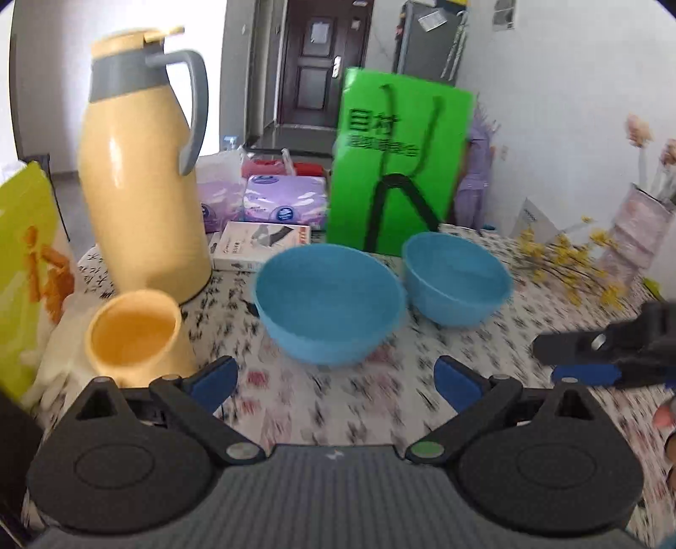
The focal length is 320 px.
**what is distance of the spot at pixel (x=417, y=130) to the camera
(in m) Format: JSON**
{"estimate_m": 0.373}

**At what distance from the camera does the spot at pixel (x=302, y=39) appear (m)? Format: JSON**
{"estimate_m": 3.434}

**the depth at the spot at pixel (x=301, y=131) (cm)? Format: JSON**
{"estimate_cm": 383.4}

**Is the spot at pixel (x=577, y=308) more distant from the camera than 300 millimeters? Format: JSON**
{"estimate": true}

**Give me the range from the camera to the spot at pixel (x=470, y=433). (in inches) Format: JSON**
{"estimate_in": 2.5}

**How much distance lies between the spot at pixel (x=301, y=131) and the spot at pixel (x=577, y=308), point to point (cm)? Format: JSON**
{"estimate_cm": 404.8}

